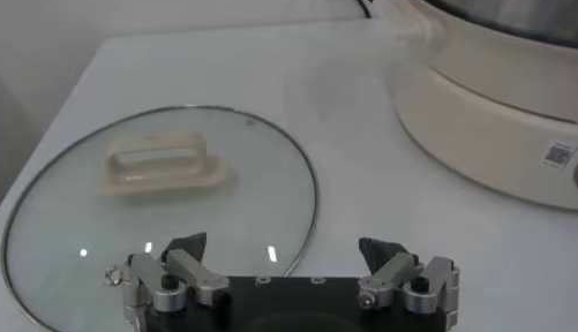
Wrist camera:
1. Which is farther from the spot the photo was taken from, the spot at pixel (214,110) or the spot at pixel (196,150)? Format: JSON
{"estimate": "spot at pixel (214,110)"}
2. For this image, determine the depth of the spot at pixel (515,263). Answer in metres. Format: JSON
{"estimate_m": 0.311}
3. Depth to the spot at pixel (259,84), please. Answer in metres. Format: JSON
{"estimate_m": 0.504}
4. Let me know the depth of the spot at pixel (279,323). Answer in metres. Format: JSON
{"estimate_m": 0.138}
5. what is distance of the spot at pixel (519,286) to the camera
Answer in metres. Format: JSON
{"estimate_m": 0.296}
